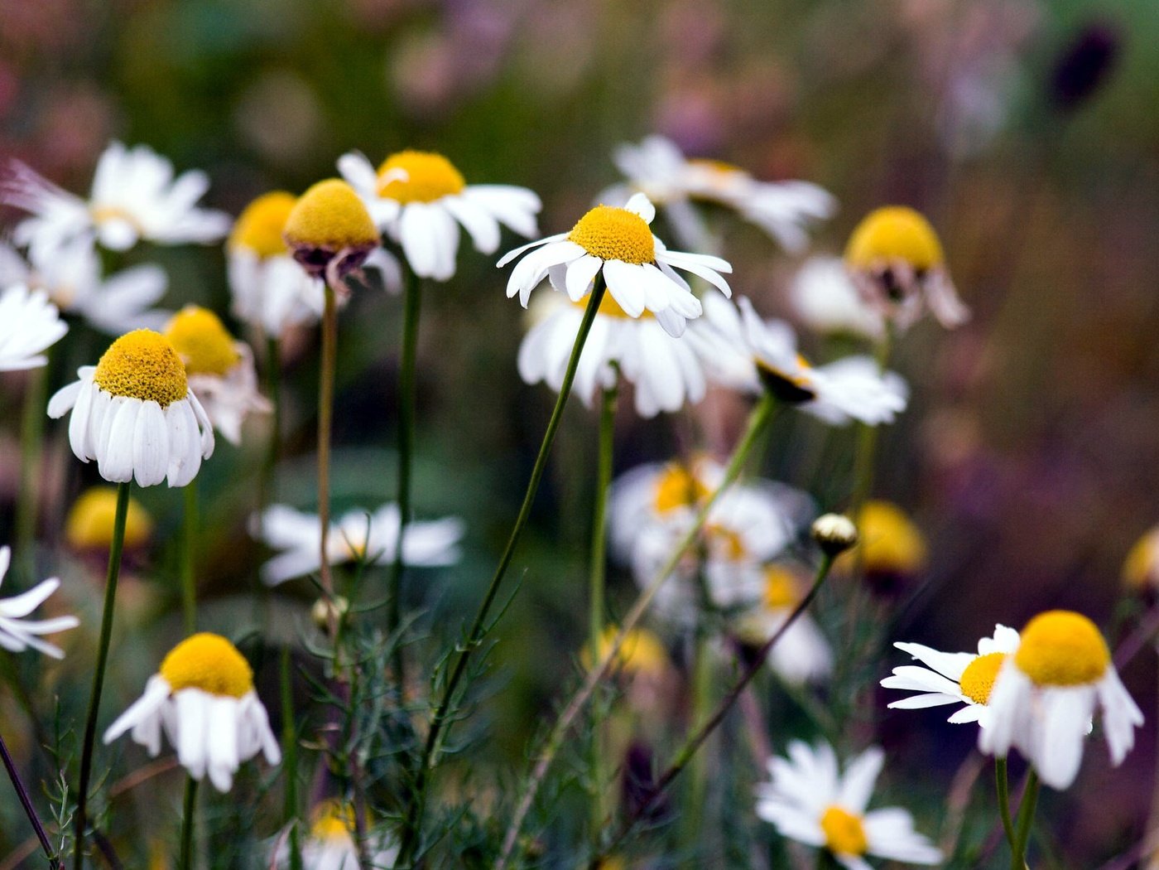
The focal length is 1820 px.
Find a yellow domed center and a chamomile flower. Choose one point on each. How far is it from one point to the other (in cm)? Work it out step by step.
Yellow domed center: at (208, 667), depth: about 23.8 cm
Chamomile flower: at (617, 266), depth: about 23.5 cm
Offset in the image plane: about 7.5 cm
Depth offset = 23.8 - 23.5 = 0.3 cm
Distance = sqrt(offset in the image plane^2 + depth offset^2) = sqrt(7.5^2 + 0.3^2) = 7.5 cm
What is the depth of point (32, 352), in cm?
25.5
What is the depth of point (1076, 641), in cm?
21.3
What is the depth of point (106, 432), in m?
0.229
